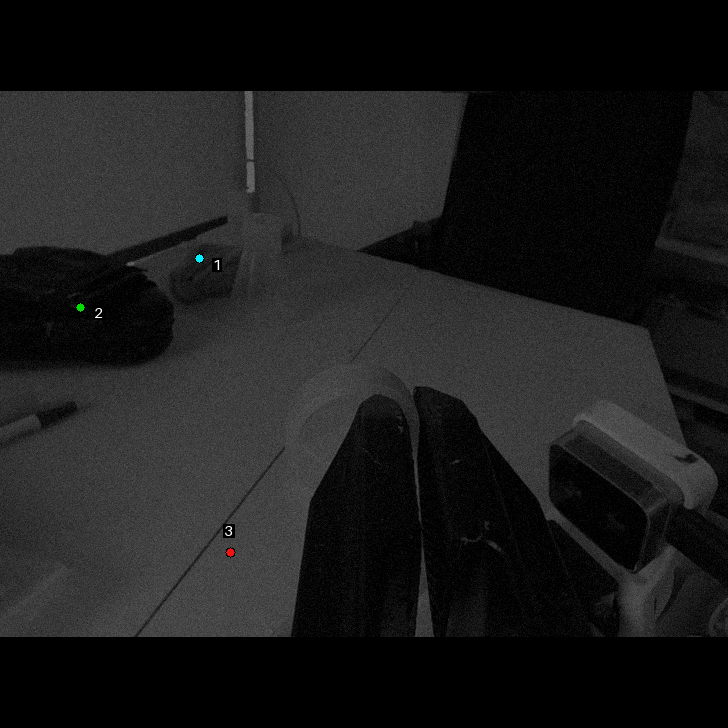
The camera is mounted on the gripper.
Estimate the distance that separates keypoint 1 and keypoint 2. About 0.201m
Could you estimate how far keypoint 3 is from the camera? About 0.315m
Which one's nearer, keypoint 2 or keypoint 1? Keypoint 2
